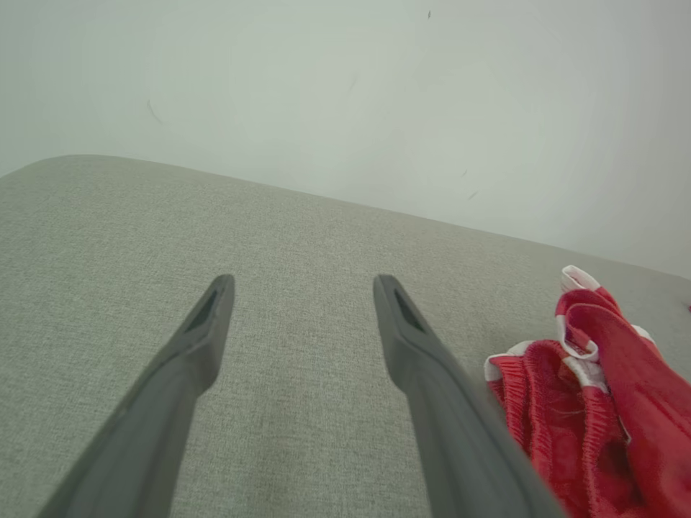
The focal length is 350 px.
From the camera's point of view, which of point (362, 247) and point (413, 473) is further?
point (362, 247)

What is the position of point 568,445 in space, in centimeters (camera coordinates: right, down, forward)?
(10.8, 9.1, 18.3)

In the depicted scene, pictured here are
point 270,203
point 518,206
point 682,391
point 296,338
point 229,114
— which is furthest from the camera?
point 518,206

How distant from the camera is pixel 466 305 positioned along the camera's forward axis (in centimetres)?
30.7

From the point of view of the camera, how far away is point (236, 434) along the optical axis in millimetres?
174

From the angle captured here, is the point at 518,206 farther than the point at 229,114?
Yes

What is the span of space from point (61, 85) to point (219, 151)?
263mm

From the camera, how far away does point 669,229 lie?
71.7 cm

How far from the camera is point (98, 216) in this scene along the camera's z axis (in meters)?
0.279

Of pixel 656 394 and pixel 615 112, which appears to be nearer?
pixel 656 394

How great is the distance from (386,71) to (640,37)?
1.225 ft

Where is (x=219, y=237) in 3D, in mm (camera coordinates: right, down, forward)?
(-111, -19, 296)

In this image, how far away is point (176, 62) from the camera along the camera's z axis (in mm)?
481

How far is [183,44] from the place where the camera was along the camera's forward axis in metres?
0.471

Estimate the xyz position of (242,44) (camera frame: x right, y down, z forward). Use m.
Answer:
(-0.149, -0.313, 0.480)

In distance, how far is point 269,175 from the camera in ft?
1.924

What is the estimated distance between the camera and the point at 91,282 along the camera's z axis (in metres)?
0.219

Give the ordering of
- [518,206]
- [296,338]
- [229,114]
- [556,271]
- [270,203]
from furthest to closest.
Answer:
[518,206], [229,114], [556,271], [270,203], [296,338]

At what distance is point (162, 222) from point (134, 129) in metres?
0.345

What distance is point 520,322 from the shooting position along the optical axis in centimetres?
31.0

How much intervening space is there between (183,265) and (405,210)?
46.2 cm

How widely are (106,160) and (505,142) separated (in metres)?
0.592

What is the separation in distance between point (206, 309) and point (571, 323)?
196 mm
